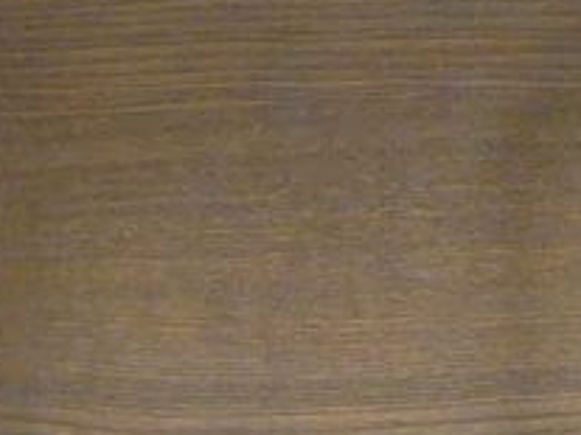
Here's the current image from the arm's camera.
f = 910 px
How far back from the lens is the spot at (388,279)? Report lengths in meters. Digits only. 0.412
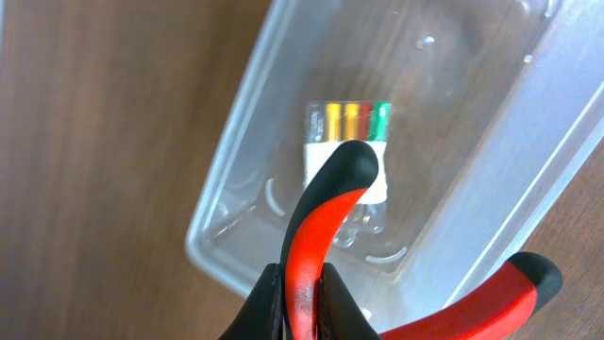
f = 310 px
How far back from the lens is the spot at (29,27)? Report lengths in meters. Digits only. 0.341
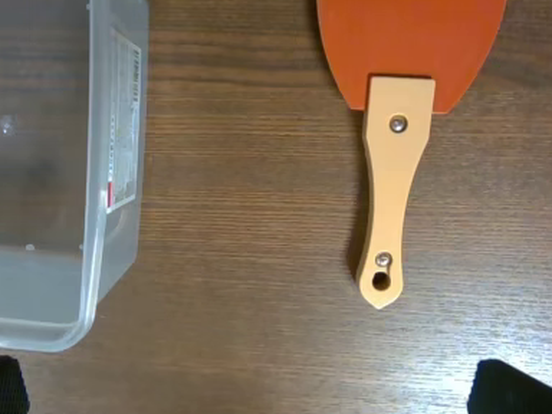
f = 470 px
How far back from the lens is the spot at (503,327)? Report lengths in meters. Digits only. 0.291
